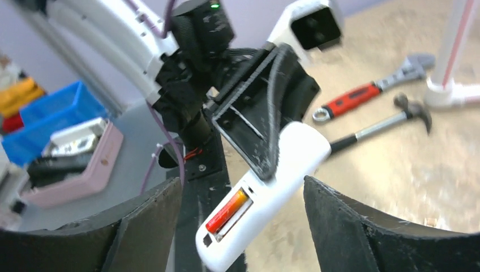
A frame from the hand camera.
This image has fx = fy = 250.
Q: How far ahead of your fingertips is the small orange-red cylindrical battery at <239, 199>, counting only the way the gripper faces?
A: ~1.8 centimetres
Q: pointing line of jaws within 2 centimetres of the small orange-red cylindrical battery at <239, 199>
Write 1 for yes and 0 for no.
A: 0
